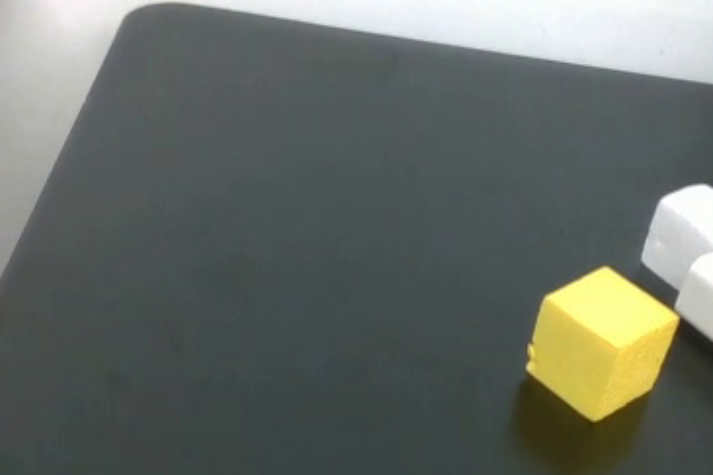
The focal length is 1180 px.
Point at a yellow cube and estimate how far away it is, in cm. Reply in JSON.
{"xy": [604, 333], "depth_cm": 42.2}
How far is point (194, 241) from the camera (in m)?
0.49
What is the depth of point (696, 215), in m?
0.50
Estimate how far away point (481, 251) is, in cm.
51.5
